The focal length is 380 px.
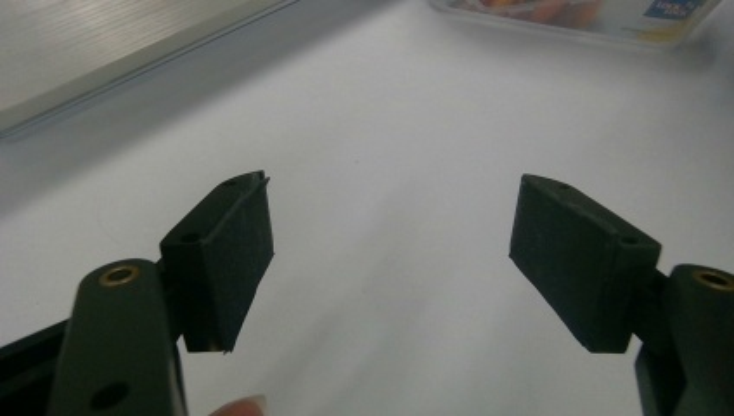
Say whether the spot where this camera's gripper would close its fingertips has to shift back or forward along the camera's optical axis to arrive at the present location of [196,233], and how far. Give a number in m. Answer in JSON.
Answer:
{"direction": "back", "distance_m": 0.032}

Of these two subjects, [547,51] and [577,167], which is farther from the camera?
[547,51]

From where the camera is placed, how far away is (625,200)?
0.202 meters

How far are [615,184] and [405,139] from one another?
11.9 centimetres

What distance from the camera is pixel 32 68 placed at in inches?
7.65

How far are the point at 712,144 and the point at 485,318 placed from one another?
0.638 feet

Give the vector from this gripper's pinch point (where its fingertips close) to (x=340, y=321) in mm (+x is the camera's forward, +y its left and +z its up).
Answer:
(48, 16, -52)

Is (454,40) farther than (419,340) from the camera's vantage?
Yes

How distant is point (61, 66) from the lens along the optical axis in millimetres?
197

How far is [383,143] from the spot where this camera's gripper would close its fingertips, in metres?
0.105

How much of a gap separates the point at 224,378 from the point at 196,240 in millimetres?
91

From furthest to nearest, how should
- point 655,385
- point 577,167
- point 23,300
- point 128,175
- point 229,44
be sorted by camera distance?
point 229,44
point 577,167
point 128,175
point 23,300
point 655,385

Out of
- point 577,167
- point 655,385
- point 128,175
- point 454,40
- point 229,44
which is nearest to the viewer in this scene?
point 655,385

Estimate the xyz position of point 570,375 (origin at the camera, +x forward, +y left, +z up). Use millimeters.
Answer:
(153, -83, -68)

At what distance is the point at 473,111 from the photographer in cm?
22.6

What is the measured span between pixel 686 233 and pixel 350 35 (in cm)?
22.8

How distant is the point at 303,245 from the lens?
172mm

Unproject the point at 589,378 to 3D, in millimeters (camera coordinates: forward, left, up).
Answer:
(152, -91, -70)

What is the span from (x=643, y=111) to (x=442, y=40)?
0.138m

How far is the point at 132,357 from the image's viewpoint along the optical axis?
0.180 ft

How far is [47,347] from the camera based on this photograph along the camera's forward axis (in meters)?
0.064

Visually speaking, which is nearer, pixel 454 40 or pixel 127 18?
pixel 127 18

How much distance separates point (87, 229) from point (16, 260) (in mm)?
28

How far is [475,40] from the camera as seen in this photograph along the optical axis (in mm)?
263

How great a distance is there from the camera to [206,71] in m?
0.224

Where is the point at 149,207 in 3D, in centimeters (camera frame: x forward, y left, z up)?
(17.5, 10.2, 0.1)

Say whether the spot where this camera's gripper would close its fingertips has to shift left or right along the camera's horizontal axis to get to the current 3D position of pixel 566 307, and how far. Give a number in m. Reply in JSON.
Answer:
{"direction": "right", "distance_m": 0.042}
